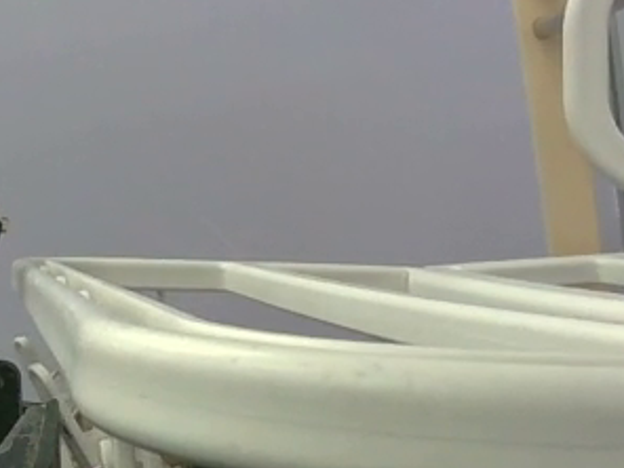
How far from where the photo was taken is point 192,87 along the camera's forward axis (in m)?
0.719

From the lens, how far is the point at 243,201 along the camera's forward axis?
73.3cm

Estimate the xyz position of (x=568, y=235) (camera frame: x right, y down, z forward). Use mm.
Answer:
(128, 2, 502)

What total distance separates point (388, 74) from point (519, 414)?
0.669 m

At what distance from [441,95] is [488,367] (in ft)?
2.220

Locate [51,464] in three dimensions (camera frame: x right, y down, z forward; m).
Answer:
(-0.034, 0.030, 0.115)

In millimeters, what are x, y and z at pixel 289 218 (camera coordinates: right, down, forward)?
(-20, -12, 742)

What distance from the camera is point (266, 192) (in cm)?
73.6

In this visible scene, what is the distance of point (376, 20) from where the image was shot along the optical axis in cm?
74.2

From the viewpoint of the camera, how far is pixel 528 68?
499mm

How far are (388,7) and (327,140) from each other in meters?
0.110

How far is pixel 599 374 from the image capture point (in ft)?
0.319

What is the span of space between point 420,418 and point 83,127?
2.123ft

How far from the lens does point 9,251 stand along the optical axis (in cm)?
69.9

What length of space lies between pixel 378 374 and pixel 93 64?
0.649 meters

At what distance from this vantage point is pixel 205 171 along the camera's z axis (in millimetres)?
725

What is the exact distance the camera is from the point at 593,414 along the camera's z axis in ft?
0.315
